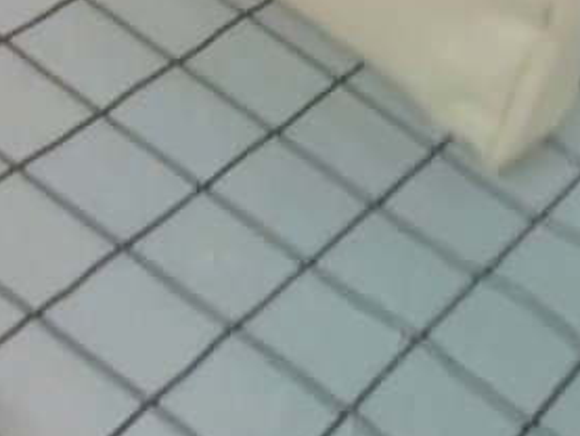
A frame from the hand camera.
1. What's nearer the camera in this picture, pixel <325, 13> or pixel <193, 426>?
pixel <193, 426>
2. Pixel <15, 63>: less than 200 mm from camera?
no
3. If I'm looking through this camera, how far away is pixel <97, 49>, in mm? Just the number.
499
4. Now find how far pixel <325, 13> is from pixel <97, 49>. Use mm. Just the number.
87
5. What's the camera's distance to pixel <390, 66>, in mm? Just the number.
485
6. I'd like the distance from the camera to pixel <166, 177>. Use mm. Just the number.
464
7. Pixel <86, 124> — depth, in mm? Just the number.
475
